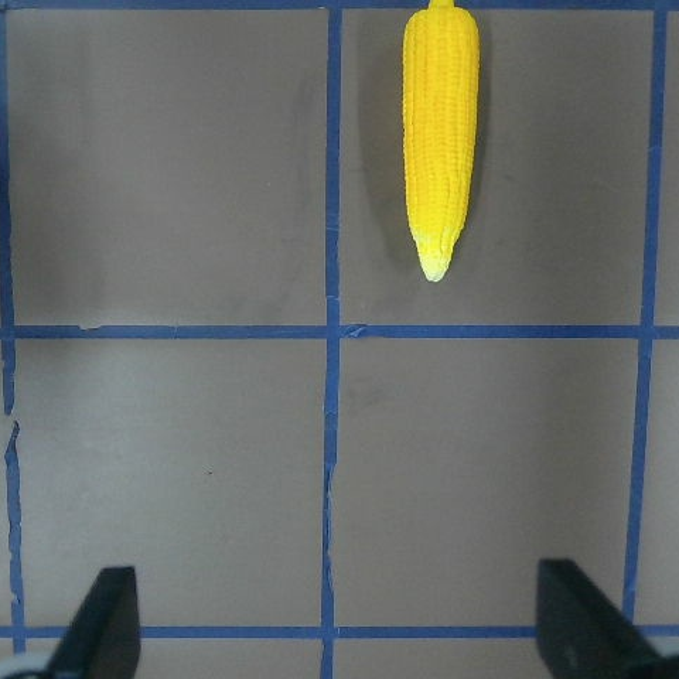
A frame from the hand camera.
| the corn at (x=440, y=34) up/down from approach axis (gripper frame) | up by 23.0 cm |
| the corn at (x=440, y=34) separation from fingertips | 38.5 cm |
